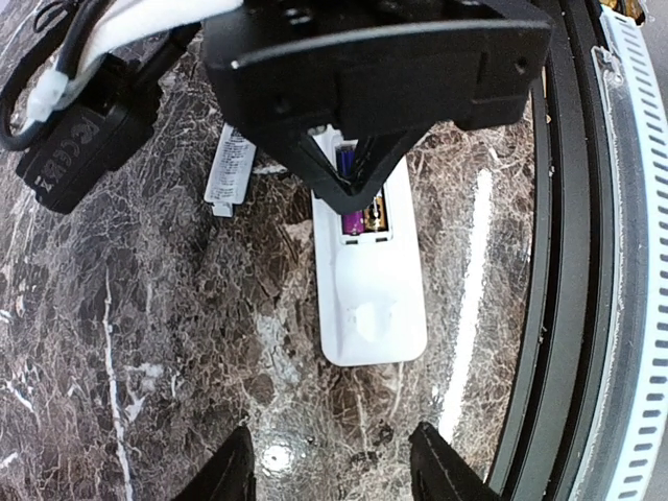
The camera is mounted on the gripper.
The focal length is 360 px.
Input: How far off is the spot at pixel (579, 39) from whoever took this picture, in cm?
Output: Roughly 19.2 cm.
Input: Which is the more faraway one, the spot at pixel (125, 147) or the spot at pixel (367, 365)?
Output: The spot at pixel (367, 365).
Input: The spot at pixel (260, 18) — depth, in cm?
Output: Roughly 4.9 cm.
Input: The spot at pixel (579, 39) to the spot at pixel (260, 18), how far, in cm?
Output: Roughly 28.0 cm.
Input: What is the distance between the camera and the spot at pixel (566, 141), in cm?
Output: Roughly 18.0 cm.
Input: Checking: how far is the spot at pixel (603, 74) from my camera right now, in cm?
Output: Roughly 18.2 cm.
